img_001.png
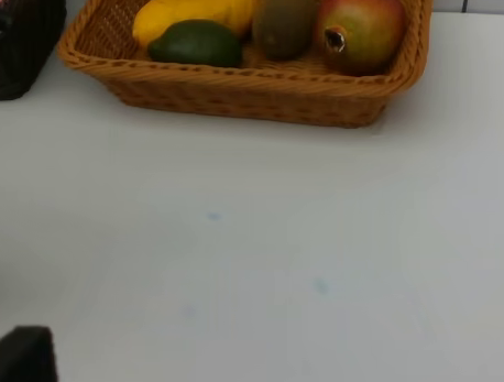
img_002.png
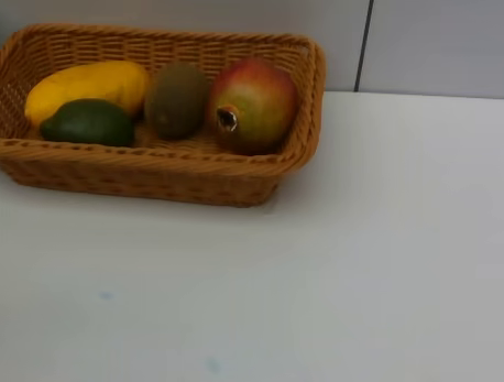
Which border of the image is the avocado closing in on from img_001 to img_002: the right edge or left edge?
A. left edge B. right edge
A
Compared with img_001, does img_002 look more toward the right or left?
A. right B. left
A
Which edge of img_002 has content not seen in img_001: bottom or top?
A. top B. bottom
A
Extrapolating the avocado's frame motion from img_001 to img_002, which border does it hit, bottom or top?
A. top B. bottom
B
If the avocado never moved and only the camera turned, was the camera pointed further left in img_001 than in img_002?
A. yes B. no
A
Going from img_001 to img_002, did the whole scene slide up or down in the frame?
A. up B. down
B
